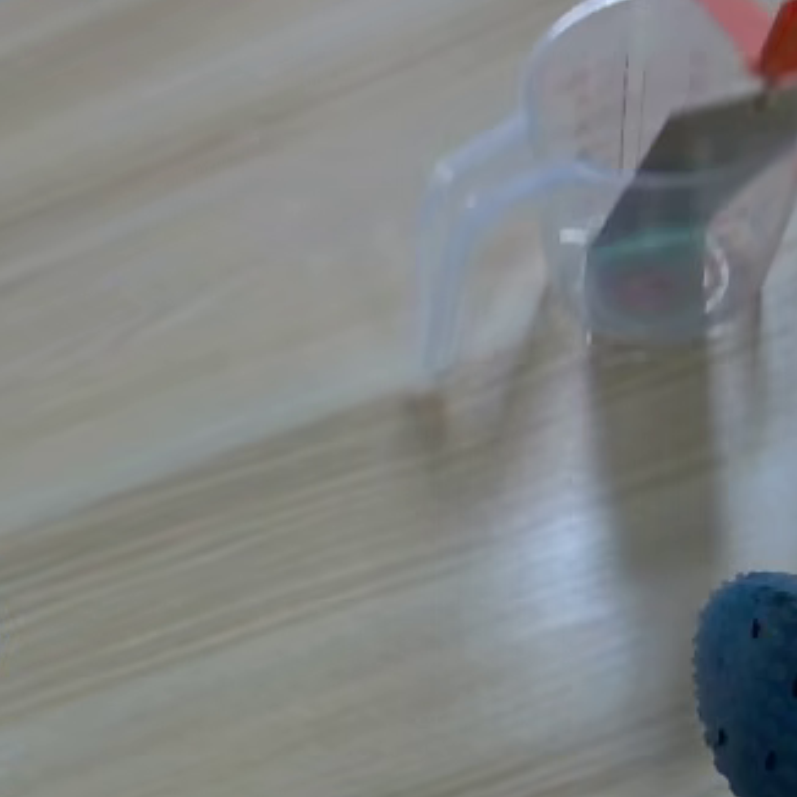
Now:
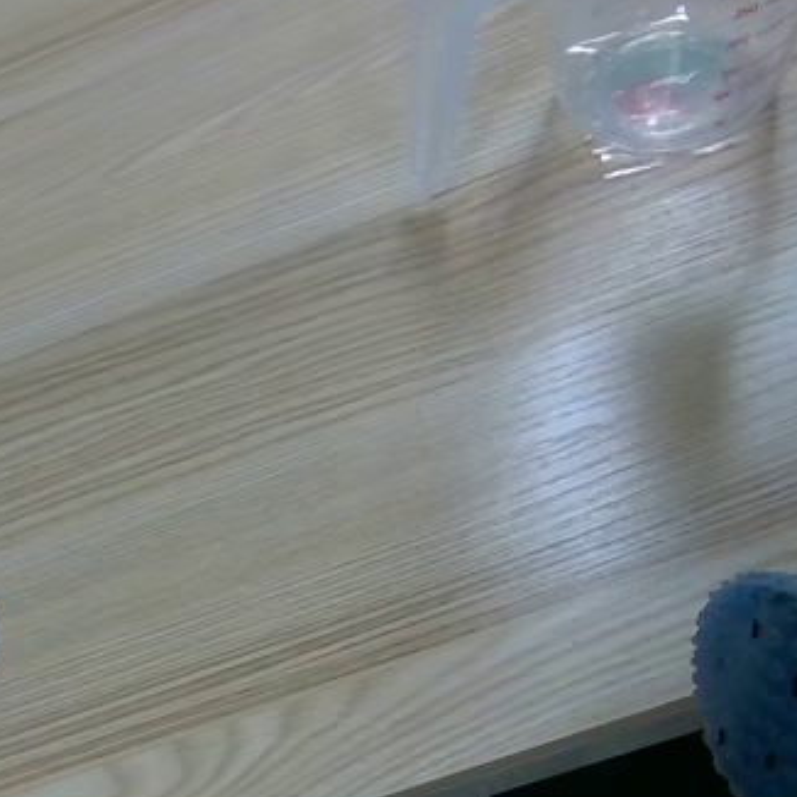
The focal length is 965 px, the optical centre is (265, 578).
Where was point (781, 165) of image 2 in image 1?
[767, 358]
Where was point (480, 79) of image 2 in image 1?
[477, 260]
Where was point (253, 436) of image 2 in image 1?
[259, 618]
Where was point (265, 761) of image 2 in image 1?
out of view
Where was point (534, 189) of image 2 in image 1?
[530, 374]
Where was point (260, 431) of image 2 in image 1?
[267, 613]
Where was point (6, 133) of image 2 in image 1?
[19, 295]
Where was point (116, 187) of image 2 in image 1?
[125, 354]
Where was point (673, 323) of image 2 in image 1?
[667, 517]
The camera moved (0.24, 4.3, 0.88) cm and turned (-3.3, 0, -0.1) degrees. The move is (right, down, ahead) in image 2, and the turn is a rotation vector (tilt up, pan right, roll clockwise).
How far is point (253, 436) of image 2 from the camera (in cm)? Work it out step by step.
In image 1: (259, 618)
Lens distortion: small
Without the rotation = (259, 618) rotated by (3.3, 0, 0.1) degrees = (259, 562)
Shift in y = 562 - 436 = 126 px
Pixels from centre = 562 - 578 = -16 px
Depth = (focal length * move down - pixels from centre * move ahead) / shift = (965 * 4.3 - (-16) * 0.88) / 126 = (4149.5 - (-14.08)) / 126 = 4163.58 / 126 = 33.0 cm
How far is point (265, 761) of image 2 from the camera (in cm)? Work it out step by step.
In image 1: out of view, so can't triangulate
Estimated depth: about 27.9 cm
